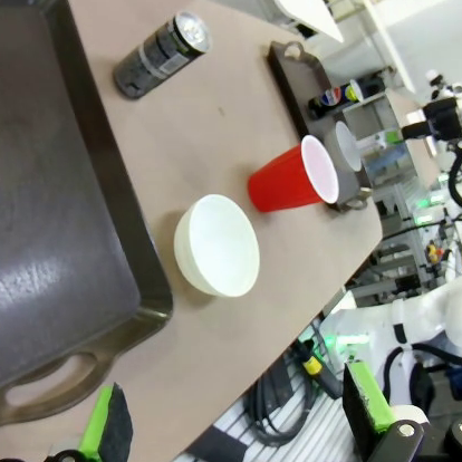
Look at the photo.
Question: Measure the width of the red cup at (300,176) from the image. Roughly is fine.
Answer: It's about 8 cm across.

